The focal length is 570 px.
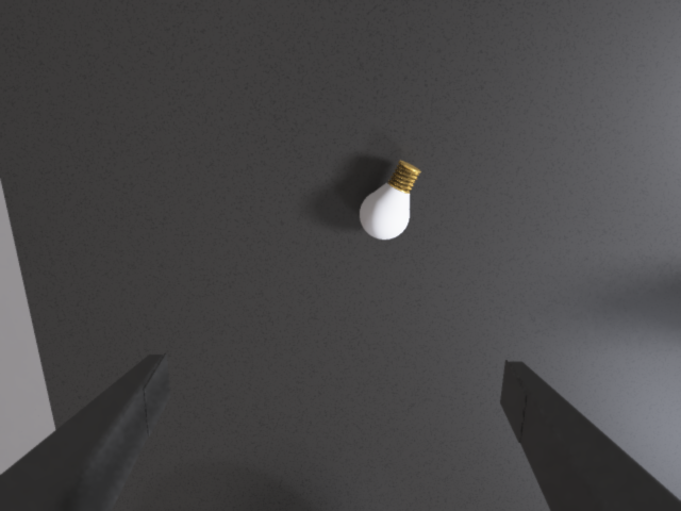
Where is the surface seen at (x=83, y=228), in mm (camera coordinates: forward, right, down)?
(346, -156, -16)

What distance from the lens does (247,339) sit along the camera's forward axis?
36.6 centimetres

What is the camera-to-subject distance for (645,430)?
377mm

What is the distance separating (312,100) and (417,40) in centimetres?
6.5

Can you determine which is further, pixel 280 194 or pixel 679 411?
pixel 679 411

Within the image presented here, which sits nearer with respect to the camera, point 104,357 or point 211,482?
point 104,357

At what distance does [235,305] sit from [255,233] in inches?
1.94

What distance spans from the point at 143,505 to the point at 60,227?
0.210m

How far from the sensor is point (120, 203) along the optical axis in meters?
0.340

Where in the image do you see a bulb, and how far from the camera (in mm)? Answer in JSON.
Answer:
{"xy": [389, 204], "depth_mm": 309}

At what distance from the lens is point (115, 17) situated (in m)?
0.307

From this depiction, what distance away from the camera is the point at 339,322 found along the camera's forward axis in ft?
1.180

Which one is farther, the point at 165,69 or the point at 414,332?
the point at 414,332

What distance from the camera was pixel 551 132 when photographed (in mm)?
317

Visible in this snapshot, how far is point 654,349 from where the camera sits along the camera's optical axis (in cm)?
35.8

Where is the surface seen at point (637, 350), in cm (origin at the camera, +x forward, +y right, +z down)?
(35.8, 18.7, 6.0)

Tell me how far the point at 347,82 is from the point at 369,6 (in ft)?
0.130

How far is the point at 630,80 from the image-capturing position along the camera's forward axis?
307 millimetres
